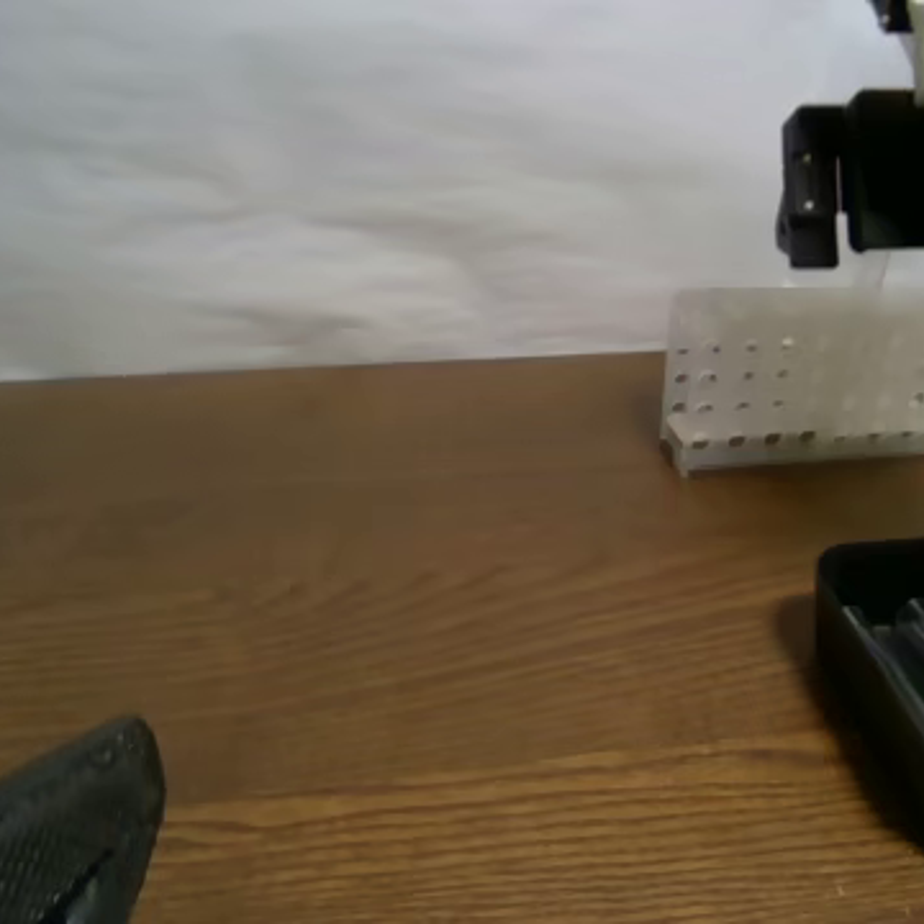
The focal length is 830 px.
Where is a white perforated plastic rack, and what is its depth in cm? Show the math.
Pixel: (820, 373)
Endpoints: (819, 289), (824, 459)
Apparent size = √((824 − 819)² + (459 − 289)²) = 170 px
Actual size ≈ 10.2 cm
Distance = focal length × actual size / apparent size = 830 × 10.2 / 170 = 49.8 cm
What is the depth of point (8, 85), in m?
0.483
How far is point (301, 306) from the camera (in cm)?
58.4
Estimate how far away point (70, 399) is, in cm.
54.9
